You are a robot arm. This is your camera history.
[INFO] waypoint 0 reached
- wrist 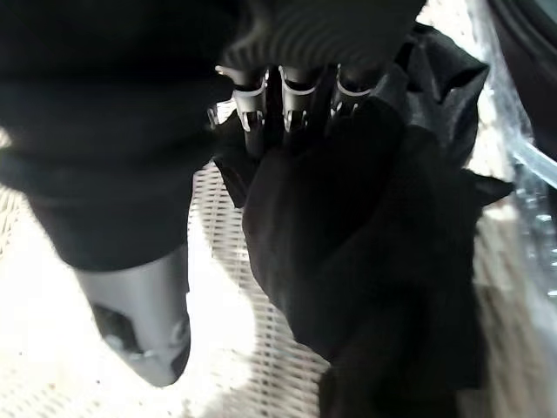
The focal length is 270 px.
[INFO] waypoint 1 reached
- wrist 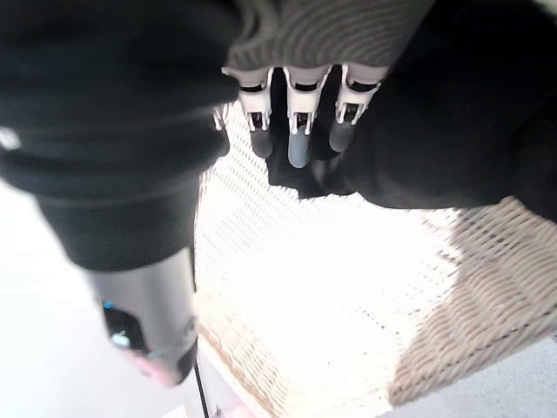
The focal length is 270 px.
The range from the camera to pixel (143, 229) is 6.7 cm.
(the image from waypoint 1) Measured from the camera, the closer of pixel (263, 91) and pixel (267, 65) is pixel (267, 65).
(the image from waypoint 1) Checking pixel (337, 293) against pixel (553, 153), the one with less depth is pixel (553, 153).
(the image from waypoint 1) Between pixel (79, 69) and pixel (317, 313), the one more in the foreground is pixel (79, 69).
